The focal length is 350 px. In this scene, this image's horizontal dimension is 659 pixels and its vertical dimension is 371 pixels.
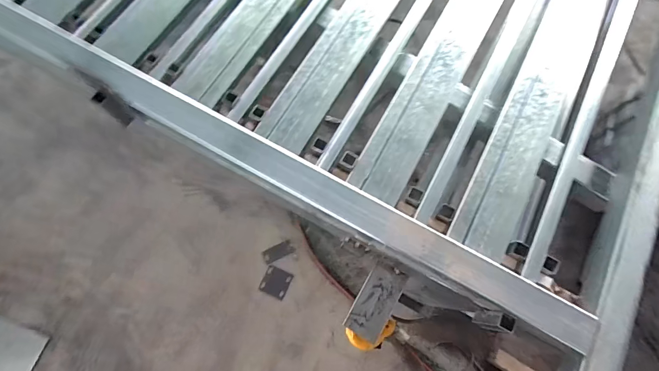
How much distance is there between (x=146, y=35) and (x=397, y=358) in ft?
4.002

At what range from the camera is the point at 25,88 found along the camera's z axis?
4.828 feet

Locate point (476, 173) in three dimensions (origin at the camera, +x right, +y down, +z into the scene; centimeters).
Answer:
(22.1, -1.8, 52.5)

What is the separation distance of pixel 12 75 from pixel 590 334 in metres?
2.068

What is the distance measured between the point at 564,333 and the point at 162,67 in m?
0.704

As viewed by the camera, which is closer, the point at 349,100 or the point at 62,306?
the point at 349,100

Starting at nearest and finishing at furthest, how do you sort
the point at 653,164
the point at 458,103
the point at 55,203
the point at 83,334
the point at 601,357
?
the point at 601,357, the point at 653,164, the point at 458,103, the point at 83,334, the point at 55,203

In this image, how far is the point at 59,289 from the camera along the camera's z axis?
1267 millimetres

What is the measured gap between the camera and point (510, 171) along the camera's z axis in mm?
527

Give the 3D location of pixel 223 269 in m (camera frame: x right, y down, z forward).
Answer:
(-0.405, 0.321, 1.331)

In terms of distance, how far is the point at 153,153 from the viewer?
142.3 cm

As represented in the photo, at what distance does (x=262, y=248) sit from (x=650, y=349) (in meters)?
1.546

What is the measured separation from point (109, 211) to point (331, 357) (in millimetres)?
1012

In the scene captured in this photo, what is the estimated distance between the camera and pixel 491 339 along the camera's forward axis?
1.229 meters

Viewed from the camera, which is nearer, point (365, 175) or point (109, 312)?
point (365, 175)

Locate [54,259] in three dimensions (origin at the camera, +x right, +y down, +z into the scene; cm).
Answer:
(-103.0, 27.8, 130.9)

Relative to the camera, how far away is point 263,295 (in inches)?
50.92

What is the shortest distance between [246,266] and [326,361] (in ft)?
1.454

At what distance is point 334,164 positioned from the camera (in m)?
0.531

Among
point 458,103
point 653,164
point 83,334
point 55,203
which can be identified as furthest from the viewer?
point 55,203

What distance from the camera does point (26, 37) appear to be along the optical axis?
554 millimetres

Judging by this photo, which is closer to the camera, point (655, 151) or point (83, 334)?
point (655, 151)

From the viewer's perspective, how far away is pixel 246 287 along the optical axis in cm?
130.4
